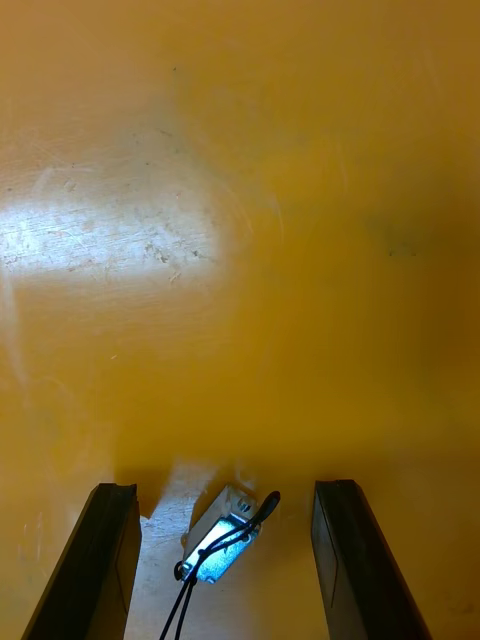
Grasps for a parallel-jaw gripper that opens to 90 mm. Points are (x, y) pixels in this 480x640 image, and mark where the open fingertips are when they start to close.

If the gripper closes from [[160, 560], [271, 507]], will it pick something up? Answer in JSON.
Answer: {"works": false, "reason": "slips"}

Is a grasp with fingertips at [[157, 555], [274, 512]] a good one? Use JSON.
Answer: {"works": false, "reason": "slips"}

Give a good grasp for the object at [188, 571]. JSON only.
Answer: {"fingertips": [[164, 495], [262, 572]]}

